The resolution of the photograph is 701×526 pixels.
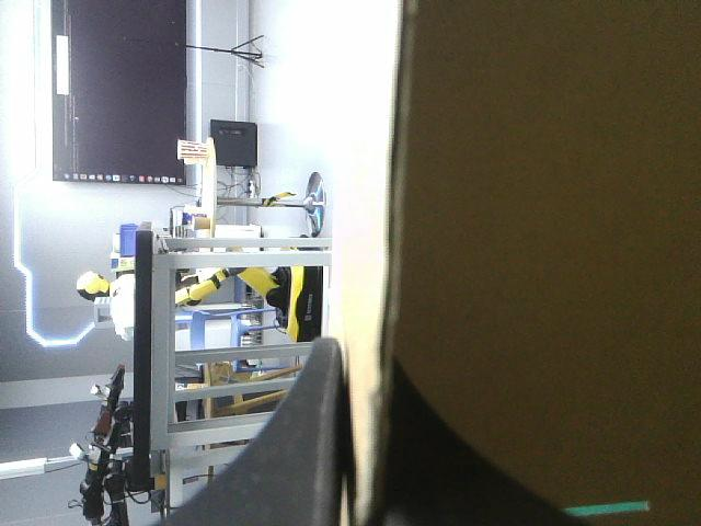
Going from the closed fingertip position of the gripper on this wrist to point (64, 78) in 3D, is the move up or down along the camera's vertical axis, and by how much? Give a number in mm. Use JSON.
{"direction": "up", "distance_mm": 1498}

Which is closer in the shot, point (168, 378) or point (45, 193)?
point (168, 378)

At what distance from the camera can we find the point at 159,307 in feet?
6.357

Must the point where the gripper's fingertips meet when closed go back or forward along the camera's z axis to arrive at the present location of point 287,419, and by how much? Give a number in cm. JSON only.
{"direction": "back", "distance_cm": 3.6}

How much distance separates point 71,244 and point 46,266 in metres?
0.313

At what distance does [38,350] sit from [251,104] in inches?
127.55

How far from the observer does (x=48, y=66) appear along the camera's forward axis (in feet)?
16.624

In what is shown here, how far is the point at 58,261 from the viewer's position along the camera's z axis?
211.10 inches

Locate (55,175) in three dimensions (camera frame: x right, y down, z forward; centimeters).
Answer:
(-277.2, -57.5, 521.3)

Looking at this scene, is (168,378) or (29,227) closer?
(168,378)

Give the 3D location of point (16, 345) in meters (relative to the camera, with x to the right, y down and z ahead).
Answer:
(-3.239, 1.081, 5.389)

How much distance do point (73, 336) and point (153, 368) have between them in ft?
13.618

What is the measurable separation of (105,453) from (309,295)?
1686 mm

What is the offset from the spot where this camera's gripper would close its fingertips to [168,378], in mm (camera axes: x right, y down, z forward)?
(-642, 482, 1842)

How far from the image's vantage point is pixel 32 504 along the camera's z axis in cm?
396.5

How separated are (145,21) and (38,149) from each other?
5.167ft

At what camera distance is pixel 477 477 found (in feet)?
0.220

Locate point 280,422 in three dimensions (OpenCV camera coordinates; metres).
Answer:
(-0.010, 0.029, 0.083)

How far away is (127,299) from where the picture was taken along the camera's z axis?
2.800m

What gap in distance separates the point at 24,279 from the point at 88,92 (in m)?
1.914

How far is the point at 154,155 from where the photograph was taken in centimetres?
538.6

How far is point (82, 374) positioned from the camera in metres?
5.595

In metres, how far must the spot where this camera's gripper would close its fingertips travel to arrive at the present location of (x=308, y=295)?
3.453

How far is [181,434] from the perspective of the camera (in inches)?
81.36

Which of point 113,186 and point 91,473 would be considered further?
point 113,186
